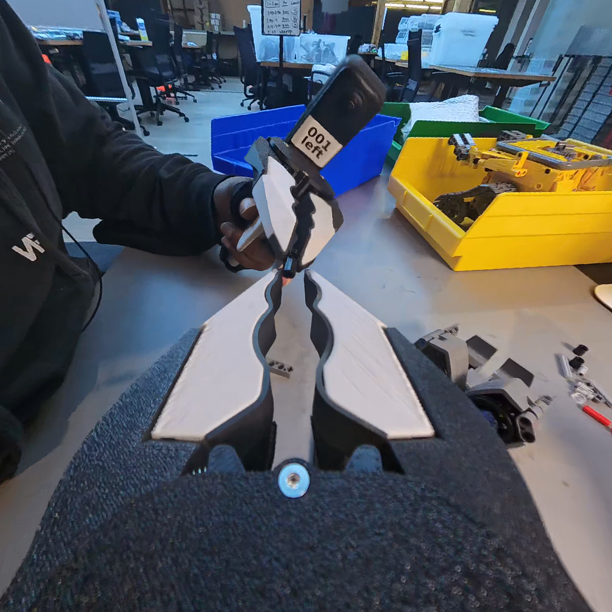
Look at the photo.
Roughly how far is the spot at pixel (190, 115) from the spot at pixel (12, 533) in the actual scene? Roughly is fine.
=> 512 cm
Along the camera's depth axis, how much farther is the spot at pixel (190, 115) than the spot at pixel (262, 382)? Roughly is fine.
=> 394 cm
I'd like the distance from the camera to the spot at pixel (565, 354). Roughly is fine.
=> 26 cm
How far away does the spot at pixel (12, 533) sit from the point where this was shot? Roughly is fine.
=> 15 cm
